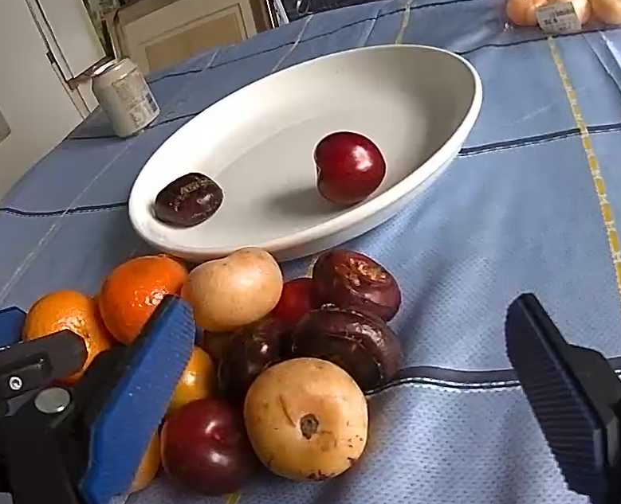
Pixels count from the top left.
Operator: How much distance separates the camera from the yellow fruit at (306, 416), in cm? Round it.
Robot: Approximately 16 cm.
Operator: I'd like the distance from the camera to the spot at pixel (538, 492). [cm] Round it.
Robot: I'd estimate 14 cm.
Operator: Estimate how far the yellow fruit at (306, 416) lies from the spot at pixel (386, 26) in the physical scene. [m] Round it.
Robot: About 0.49 m apart.
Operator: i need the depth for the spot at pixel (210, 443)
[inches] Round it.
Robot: Roughly 7 in from the viewpoint.
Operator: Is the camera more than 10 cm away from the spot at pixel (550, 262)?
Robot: Yep
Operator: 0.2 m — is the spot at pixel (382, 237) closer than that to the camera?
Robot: Nope
